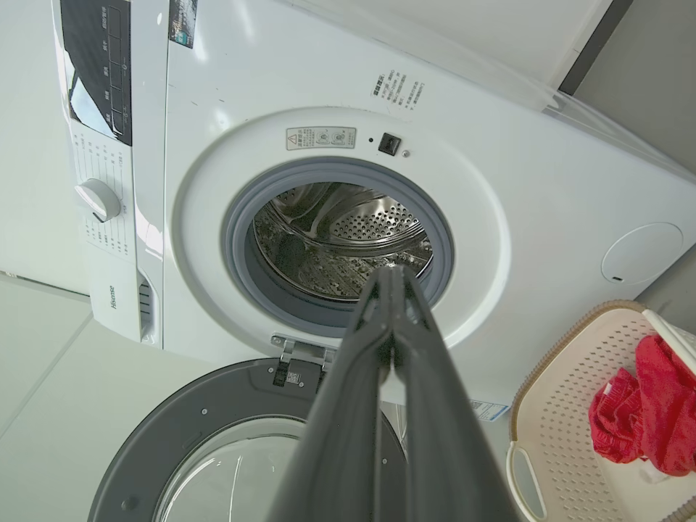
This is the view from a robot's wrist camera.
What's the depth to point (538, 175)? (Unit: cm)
40.3

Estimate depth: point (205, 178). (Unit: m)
0.470

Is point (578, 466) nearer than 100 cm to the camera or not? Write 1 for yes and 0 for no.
1

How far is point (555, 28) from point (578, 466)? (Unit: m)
0.918

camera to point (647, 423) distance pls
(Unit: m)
0.383

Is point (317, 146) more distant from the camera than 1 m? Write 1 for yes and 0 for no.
0

